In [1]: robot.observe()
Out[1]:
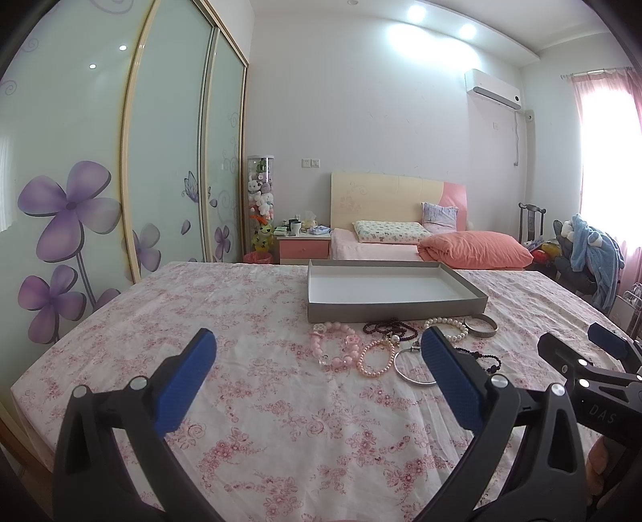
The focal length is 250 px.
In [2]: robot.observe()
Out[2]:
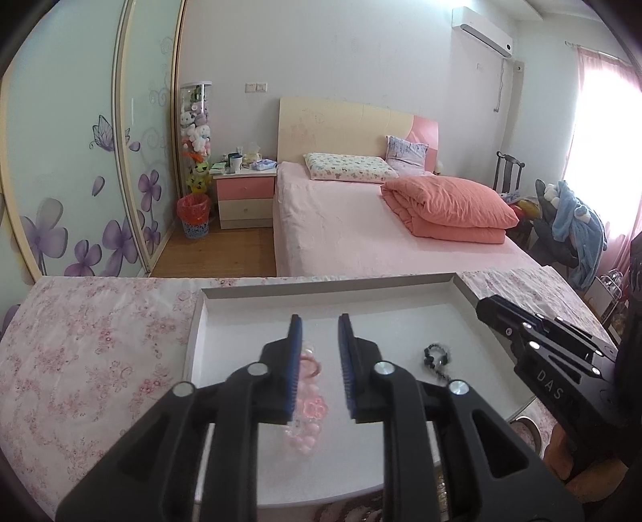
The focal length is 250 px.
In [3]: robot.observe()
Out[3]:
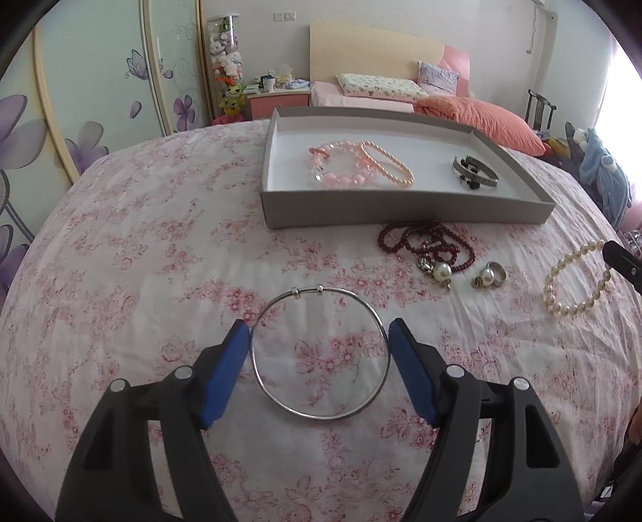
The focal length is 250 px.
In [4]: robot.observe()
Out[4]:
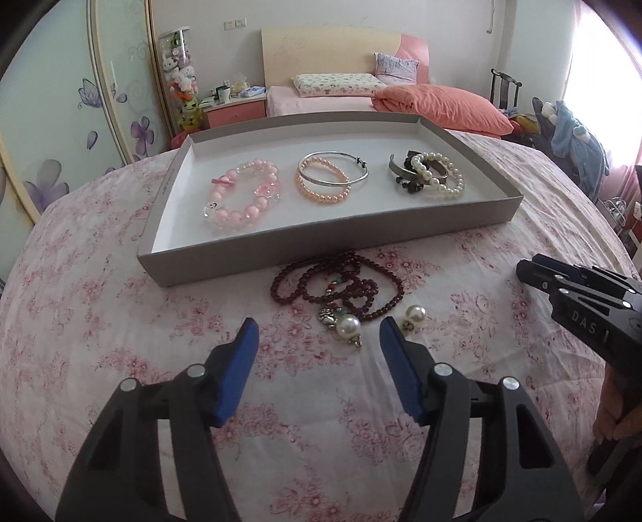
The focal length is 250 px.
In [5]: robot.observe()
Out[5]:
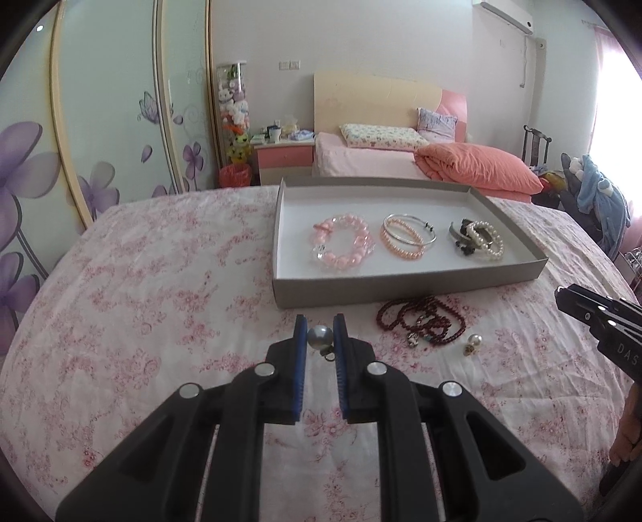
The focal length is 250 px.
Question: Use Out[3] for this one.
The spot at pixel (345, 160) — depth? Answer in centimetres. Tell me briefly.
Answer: The spot at pixel (345, 160) sits about 24.1 cm away.

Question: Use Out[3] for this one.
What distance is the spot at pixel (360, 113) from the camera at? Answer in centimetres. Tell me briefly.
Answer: About 29.6 cm.

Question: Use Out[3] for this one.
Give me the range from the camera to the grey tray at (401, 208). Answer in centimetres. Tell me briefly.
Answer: Estimated at 17.6 cm.

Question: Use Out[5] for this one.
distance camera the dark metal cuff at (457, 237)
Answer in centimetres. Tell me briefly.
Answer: About 27.4 cm from the camera.

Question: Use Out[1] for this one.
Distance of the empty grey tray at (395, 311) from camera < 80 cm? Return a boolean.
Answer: True

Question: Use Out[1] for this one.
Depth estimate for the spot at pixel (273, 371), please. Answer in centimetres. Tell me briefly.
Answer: It's roughly 26.2 cm from the lens.

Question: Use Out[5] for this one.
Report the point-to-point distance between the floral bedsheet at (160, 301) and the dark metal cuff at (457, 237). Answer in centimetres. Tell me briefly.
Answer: Around 34.4 cm.

